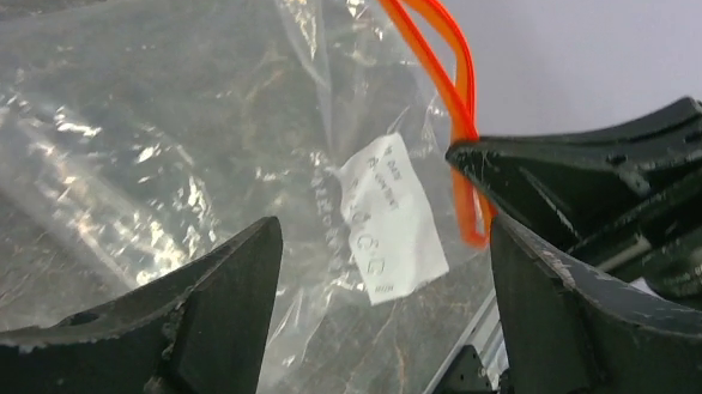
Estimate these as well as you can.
Report fingertip-to-bag near x=206, y=103 range. I need it in centimeters.
=> 30.2 cm
